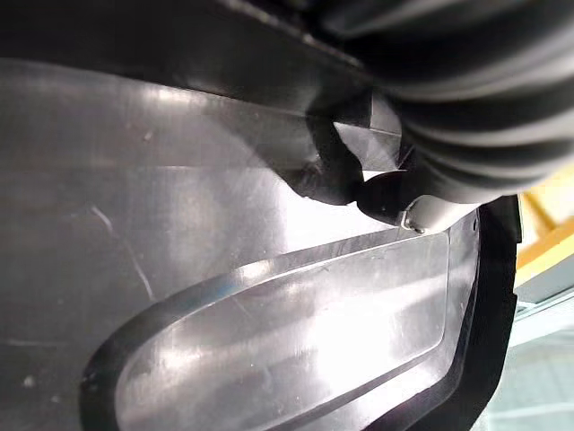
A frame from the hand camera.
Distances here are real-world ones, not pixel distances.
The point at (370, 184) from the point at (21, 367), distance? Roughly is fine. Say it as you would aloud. One hundred seven millimetres
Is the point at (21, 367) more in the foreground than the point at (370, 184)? Yes
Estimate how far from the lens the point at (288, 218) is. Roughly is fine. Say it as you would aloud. Ninety-seven millimetres
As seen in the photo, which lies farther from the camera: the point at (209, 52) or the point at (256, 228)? The point at (256, 228)
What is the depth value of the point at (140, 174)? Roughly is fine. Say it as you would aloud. Seventy-three millimetres
